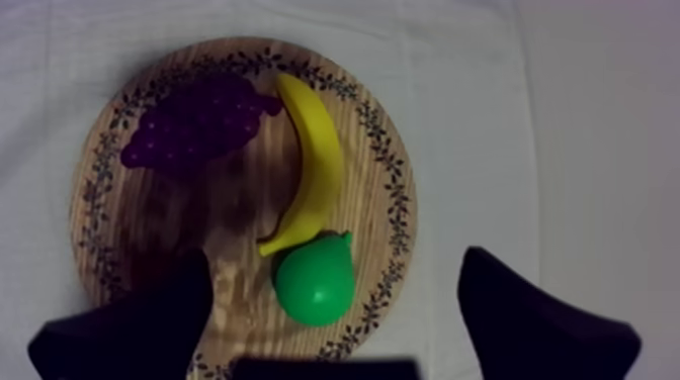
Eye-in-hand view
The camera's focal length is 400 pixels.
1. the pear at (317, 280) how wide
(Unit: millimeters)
63
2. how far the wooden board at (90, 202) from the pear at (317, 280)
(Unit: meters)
0.186
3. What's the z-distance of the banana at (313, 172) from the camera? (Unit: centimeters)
30.6
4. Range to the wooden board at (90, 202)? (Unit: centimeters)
25.2
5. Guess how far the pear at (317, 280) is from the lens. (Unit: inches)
11.3
